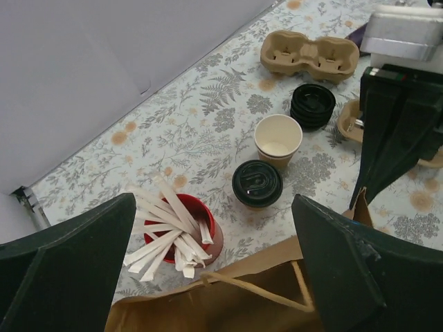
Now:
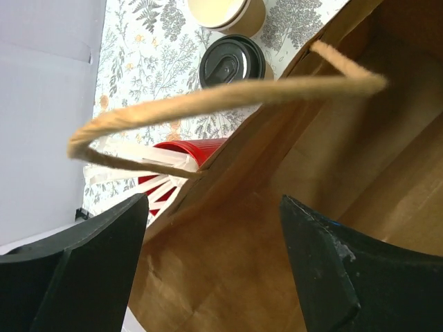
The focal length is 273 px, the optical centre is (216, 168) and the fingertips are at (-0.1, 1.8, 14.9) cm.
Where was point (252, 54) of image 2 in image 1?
[277, 184]
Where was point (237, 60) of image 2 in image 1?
[268, 181]
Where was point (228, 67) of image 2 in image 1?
[259, 181]
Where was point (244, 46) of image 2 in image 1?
[276, 176]
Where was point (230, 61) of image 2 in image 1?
[262, 179]
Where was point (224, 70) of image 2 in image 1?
[255, 180]
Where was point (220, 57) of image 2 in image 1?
[258, 171]
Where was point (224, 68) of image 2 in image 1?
[256, 179]
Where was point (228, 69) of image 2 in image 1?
[258, 182]
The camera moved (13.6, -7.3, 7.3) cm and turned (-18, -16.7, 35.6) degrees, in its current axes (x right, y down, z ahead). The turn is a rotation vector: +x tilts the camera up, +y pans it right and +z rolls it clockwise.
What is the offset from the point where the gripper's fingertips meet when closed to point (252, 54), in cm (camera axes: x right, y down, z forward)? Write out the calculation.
Same point in image 1: (277, 184)
Lens distortion: small
With the camera's turn undone = (277, 184) rotated by (18, 16.7, -35.6) degrees = (339, 25)
Shift in x = 339 - 252 = 87 px
Pixels from centre = 339 - 216 = 123 px
Depth = (focal length * move right - pixels from centre * move ahead) / shift = (273 * 13.6 - 123 * 7.3) / 87 = (3712.8 - 897.9) / 87 = 2814.9 / 87 = 32.4 cm
Right of the camera = (x - centre x) * depth / focal length = (252 - 216) * 32.4 / 273 = 4.3 cm
Down from the camera = (y - centre y) * depth / focal length = (54 - 168) * 32.4 / 273 = -13.5 cm
From the fingertips = (right, down, depth) - fingertips = (4.3, -13.5, 32.4) - (-0.1, 1.8, 14.9) = (4.4, -15.3, 17.5) cm
If I closed now, would that point be between the fingertips? no
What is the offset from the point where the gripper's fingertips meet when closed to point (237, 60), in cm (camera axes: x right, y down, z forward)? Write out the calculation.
Same point in image 1: (268, 181)
Lens distortion: small
With the camera's turn undone = (268, 181) rotated by (18, 16.7, -35.6) degrees = (327, 29)
Shift in x = 327 - 237 = 90 px
Pixels from centre = 327 - 216 = 111 px
Depth = (focal length * move right - pixels from centre * move ahead) / shift = (273 * 13.6 - 111 * 7.3) / 90 = (3712.8 - 810.3) / 90 = 2902.5 / 90 = 32.2 cm
Right of the camera = (x - centre x) * depth / focal length = (237 - 216) * 32.2 / 273 = 2.5 cm
Down from the camera = (y - centre y) * depth / focal length = (60 - 168) * 32.2 / 273 = -12.7 cm
From the fingertips = (right, down, depth) - fingertips = (2.5, -12.7, 32.2) - (-0.1, 1.8, 14.9) = (2.6, -14.5, 17.3) cm
If I closed now, would that point be between the fingertips? no
